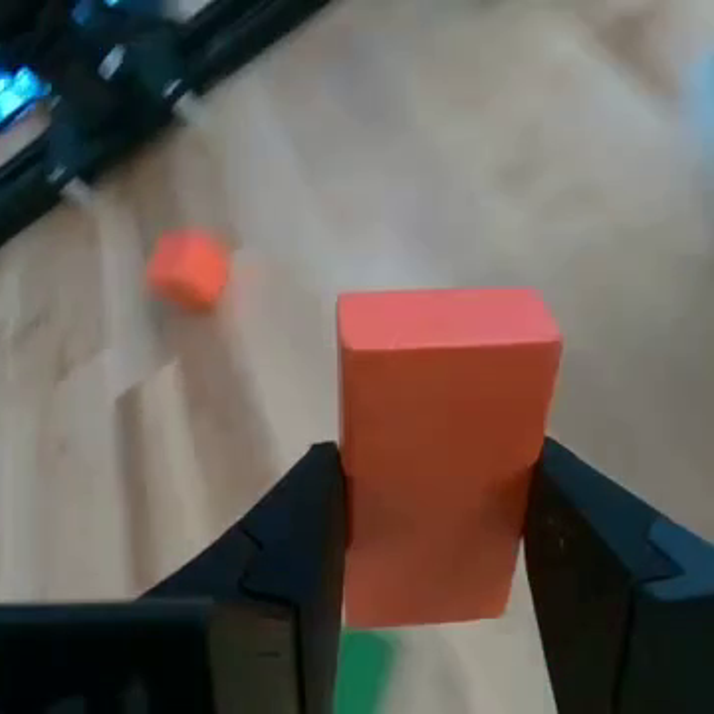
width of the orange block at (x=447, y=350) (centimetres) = 3.0
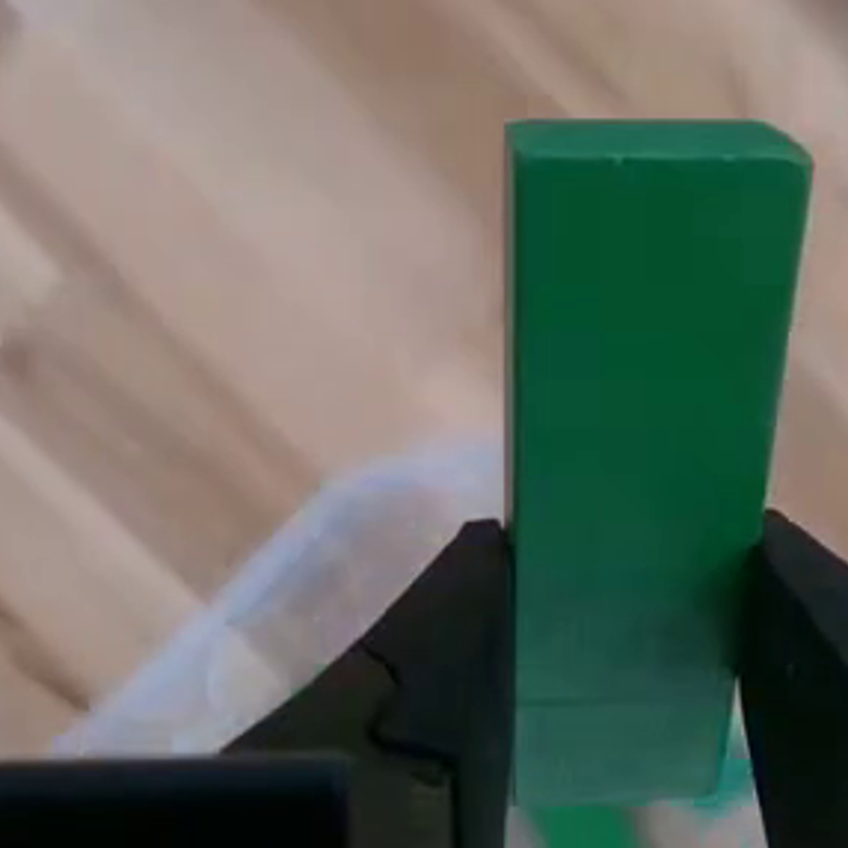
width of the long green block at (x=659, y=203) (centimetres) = 2.4
